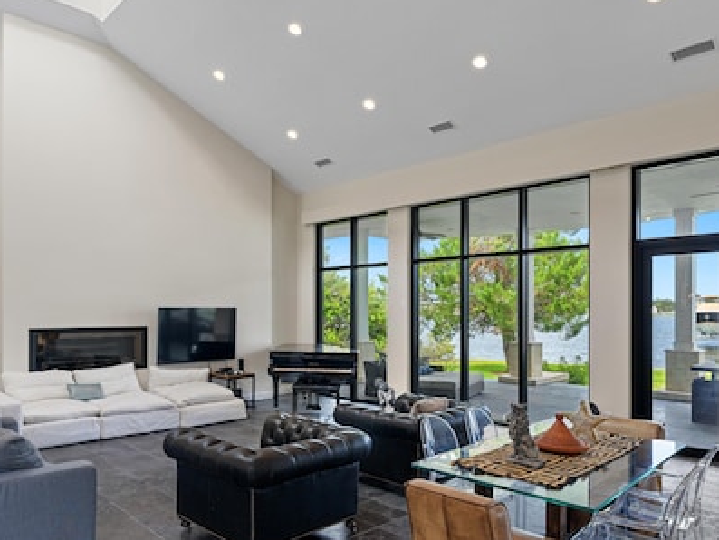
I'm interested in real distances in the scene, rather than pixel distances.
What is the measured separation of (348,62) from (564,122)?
8.94ft

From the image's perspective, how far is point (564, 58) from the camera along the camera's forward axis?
6179 mm

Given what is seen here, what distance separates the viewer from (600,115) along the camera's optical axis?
6.89 m

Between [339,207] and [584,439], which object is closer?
[584,439]

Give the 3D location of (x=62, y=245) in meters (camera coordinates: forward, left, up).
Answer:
(7.78, 4.33, 0.35)

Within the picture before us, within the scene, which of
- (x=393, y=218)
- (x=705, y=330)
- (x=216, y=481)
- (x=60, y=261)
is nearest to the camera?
(x=216, y=481)

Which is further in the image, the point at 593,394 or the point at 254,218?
the point at 254,218

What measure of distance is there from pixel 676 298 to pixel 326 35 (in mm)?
4955

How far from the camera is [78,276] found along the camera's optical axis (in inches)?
311

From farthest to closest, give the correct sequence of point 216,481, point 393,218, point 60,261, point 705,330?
1. point 393,218
2. point 60,261
3. point 705,330
4. point 216,481

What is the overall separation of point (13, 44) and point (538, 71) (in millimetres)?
6842

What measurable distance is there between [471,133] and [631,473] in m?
5.37

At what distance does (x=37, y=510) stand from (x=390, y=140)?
21.6ft

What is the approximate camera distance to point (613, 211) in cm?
690

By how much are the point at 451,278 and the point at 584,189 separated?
221 cm

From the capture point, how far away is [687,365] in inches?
253

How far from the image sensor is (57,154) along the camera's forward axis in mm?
7809

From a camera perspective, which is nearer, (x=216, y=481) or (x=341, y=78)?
(x=216, y=481)

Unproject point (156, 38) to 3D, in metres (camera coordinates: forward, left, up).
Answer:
(7.80, 2.86, 3.22)

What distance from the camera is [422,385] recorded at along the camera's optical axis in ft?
28.7

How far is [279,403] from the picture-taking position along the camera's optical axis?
9.61 meters

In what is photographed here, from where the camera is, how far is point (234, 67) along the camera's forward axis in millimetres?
7799

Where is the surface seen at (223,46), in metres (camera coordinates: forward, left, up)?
(7.45, 1.82, 2.95)
